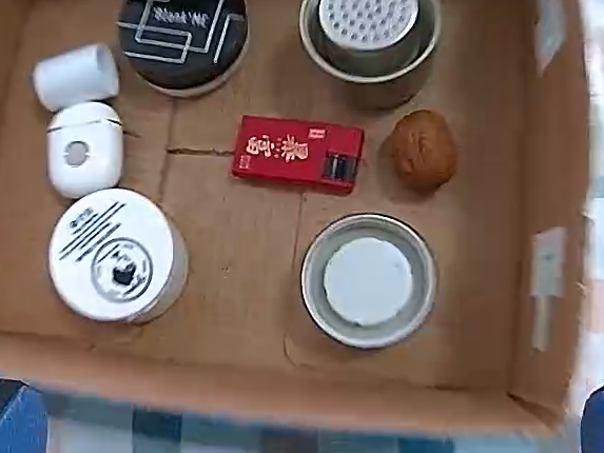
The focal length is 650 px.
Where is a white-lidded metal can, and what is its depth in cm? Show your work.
Location: (367, 281)
Edges: (367, 214), (367, 349)
Size in the image = 349 - 214 = 135 px
True size ≈ 6.6 cm
Depth = focal length × true size / size in the image = 650 × 6.6 / 135 = 31.8 cm
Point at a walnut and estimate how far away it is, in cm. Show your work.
Location: (425, 144)
Edges: (405, 116), (440, 186)
Size in the image = √((440 - 405)² + (186 - 116)²) = 78 px
True size ≈ 4.0 cm
Depth = focal length × true size / size in the image = 650 × 4.0 / 78 = 33.3 cm
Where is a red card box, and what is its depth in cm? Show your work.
Location: (298, 150)
Edges: (236, 145), (358, 161)
Size in the image = √((358 - 236)² + (161 - 145)²) = 123 px
True size ≈ 6.8 cm
Depth = focal length × true size / size in the image = 650 × 6.8 / 123 = 35.9 cm
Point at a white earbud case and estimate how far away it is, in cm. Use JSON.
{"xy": [82, 144], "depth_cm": 35.0}
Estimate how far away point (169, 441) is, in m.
0.333
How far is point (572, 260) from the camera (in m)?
0.239
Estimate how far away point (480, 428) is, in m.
0.216
